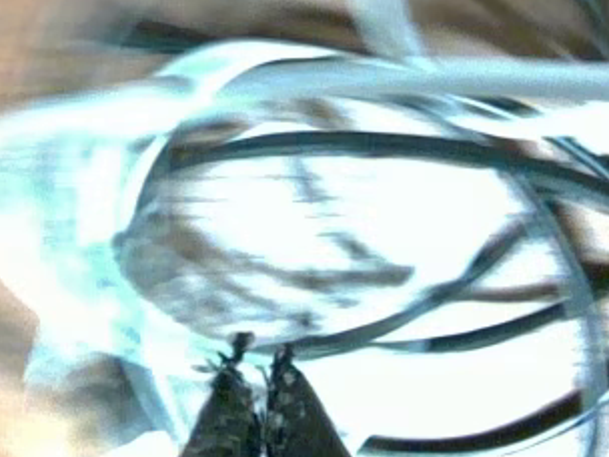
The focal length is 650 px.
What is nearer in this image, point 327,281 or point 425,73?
point 425,73

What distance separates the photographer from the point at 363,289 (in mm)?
187

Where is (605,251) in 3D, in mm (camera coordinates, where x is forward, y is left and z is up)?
(167, -73, -5)

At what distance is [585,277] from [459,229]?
3.3 cm

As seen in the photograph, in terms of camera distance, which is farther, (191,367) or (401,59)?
(191,367)

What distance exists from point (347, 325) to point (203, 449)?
0.394 ft

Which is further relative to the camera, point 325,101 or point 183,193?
point 183,193

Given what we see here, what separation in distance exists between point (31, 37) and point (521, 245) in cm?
15.1

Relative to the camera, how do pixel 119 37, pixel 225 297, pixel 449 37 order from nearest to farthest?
pixel 449 37
pixel 119 37
pixel 225 297

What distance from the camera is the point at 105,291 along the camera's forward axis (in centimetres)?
21.1

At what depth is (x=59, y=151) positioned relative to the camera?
19.7 cm

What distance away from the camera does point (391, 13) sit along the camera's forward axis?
0.159 m

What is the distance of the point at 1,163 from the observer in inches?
8.05

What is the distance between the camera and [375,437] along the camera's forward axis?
0.205 meters

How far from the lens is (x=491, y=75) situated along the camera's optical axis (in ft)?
0.518

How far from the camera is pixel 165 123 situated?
0.605 ft

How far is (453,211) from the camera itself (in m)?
0.173

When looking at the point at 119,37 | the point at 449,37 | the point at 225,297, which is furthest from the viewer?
the point at 225,297

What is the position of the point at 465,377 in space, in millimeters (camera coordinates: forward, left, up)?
(190, -44, -41)

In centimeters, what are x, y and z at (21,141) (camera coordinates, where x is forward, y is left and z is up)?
(20.0, 9.1, 2.8)

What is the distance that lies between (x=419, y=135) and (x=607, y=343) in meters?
0.072

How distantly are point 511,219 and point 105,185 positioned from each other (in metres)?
0.117
